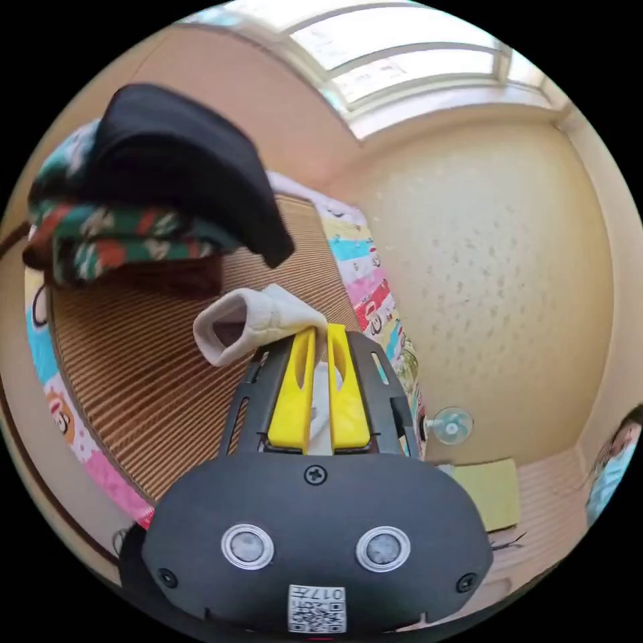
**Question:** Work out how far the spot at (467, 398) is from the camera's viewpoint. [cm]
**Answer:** 145.3 cm

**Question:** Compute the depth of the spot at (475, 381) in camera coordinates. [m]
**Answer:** 1.362 m

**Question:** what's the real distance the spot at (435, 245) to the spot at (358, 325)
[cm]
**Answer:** 90.7 cm

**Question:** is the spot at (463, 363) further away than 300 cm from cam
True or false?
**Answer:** false

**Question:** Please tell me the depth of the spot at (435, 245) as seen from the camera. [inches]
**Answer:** 44.7 in

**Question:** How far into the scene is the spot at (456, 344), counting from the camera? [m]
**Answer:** 1.341 m

